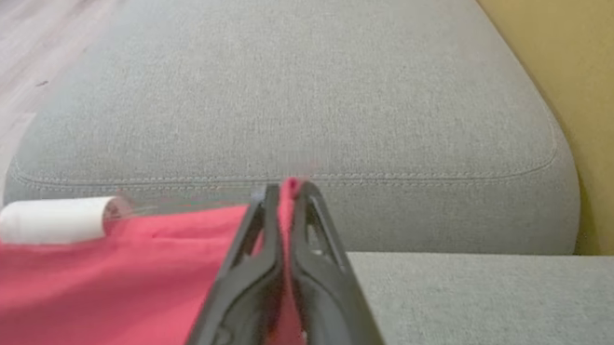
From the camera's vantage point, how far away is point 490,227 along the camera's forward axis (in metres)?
0.40

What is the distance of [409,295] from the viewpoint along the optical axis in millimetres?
270

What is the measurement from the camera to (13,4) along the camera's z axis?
1.68 metres

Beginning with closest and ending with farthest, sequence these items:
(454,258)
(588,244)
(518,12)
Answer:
(454,258)
(588,244)
(518,12)

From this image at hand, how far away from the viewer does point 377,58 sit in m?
0.49

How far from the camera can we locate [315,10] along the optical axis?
1.882ft

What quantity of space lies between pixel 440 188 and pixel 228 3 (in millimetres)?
385

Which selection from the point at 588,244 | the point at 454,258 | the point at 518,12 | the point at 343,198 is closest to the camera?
the point at 454,258

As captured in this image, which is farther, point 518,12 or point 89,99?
point 518,12

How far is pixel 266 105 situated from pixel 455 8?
0.32 meters

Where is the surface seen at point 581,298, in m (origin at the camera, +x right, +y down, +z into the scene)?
(0.156, 0.072, 0.270)

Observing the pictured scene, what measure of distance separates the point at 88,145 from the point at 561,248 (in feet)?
1.45

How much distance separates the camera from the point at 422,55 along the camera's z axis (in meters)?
0.49

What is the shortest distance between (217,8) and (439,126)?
0.34m

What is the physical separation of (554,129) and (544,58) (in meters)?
0.13

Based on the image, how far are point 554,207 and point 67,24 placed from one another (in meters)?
1.58

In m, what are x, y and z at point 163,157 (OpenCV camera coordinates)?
(-0.129, -0.013, 0.408)

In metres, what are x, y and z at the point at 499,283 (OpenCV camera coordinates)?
(0.114, 0.066, 0.281)

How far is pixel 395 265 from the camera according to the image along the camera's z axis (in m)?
0.30

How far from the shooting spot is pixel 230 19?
56.0 centimetres

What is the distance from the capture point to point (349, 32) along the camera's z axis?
20.82 inches

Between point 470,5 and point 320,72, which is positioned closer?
point 320,72

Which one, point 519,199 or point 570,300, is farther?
point 519,199
